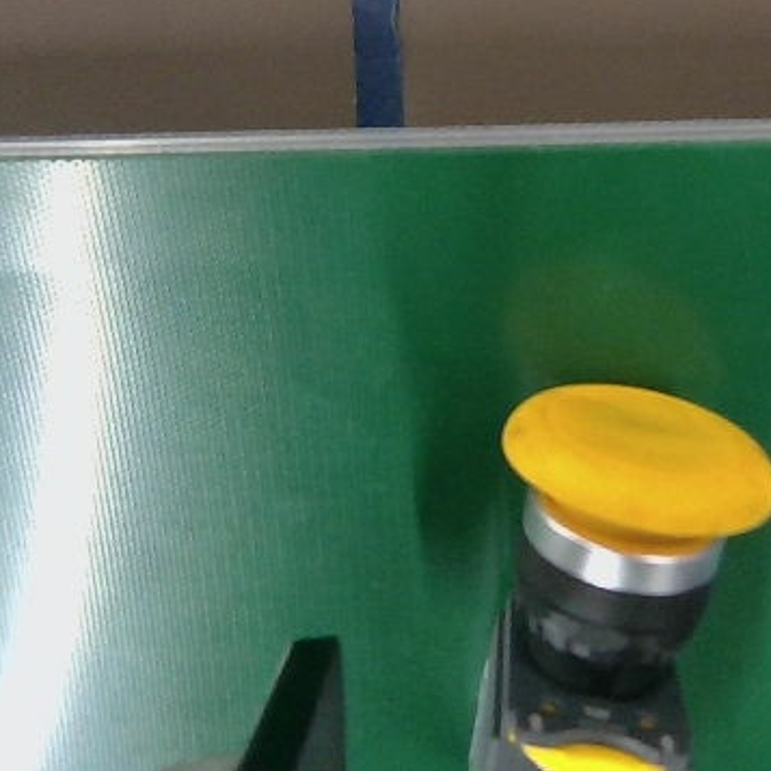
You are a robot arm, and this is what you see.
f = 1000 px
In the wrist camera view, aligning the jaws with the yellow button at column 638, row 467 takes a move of 0.9cm to the right and 3.8cm up.
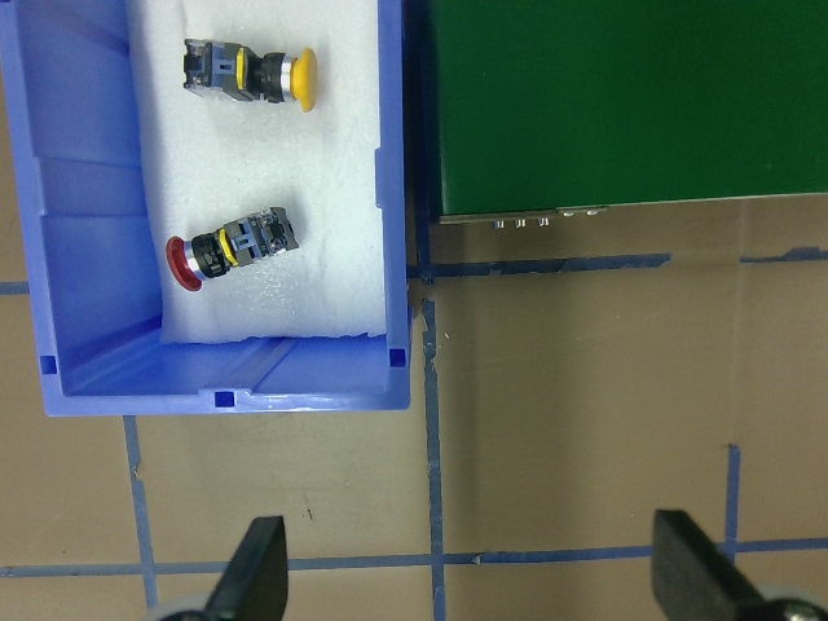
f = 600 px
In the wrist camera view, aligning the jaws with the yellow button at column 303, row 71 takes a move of 8.5cm to the left and 18.6cm up.
